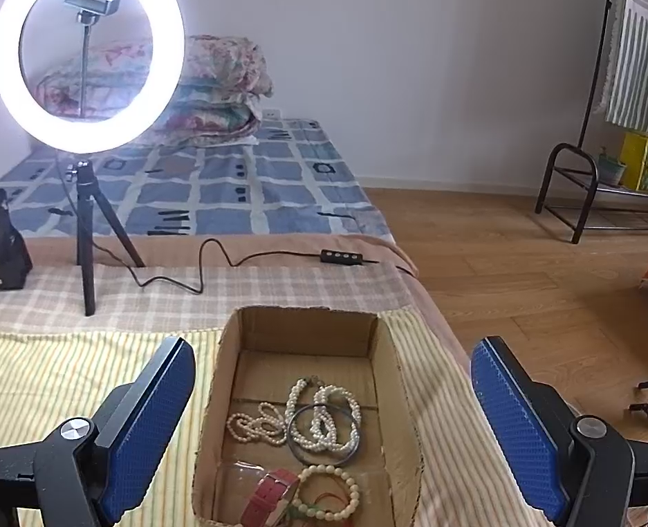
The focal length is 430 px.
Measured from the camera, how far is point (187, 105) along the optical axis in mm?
1159

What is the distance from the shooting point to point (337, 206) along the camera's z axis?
943mm

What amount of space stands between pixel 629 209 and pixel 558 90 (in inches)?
35.81

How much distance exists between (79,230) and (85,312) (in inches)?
4.38

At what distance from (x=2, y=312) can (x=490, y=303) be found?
1214mm

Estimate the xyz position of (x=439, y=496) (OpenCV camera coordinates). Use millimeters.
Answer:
(106, 221, 349)

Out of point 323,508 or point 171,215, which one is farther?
point 171,215

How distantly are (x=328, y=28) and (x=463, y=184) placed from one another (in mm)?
1003

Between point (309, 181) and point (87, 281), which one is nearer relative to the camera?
point (87, 281)

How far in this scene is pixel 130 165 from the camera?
1046 mm

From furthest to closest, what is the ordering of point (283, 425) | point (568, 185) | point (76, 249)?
point (568, 185)
point (76, 249)
point (283, 425)

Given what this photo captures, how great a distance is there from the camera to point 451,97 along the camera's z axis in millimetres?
1764

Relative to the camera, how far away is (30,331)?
45.8cm

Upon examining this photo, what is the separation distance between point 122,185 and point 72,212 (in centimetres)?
18.6

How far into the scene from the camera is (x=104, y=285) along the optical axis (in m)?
0.569

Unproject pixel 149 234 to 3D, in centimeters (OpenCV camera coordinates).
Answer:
(-32.6, -4.9, 74.6)

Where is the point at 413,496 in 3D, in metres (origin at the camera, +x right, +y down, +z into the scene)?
(0.069, 0.186, 0.297)

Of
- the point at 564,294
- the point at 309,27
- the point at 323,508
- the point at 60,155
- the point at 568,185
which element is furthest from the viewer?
the point at 568,185

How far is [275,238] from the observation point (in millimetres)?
747

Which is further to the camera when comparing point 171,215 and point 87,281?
point 171,215

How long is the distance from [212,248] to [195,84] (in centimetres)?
66.5

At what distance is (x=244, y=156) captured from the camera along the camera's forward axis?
1177 mm

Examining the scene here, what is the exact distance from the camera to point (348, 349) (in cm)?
49.5
